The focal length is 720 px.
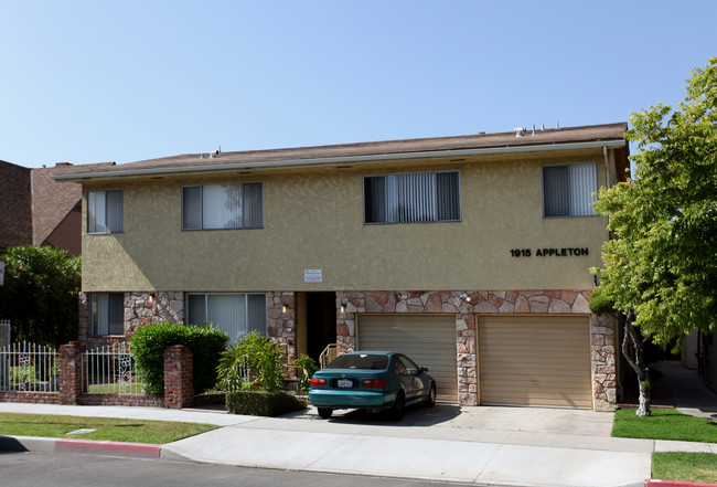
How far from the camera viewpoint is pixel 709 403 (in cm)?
1582

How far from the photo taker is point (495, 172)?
53.4 feet

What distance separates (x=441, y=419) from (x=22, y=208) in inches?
878

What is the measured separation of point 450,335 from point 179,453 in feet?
24.1

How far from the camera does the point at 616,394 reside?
15.1 m

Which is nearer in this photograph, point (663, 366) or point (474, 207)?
point (474, 207)

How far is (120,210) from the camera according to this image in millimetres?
19609

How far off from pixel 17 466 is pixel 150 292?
8.83m

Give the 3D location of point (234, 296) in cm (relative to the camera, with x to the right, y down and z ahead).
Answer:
(-321, 137, 1858)

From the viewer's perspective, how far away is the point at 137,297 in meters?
19.2

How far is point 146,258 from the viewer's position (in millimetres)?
19156

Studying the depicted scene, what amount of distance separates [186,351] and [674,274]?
976 cm

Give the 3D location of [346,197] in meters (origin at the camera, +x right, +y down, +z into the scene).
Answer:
(-0.28, -1.13, 17.45)

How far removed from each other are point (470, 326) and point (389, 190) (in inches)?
147

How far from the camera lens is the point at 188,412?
1505 centimetres

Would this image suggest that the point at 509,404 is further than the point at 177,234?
No

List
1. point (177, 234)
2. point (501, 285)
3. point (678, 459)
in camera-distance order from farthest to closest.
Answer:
point (177, 234)
point (501, 285)
point (678, 459)

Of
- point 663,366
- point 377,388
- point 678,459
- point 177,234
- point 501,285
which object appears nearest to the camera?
point 678,459

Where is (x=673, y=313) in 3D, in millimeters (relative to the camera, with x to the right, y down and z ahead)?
(5046, 1114, 11500)

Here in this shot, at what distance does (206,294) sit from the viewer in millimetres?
18766

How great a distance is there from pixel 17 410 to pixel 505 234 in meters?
11.3

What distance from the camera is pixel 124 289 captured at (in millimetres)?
19328

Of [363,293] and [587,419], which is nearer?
[587,419]
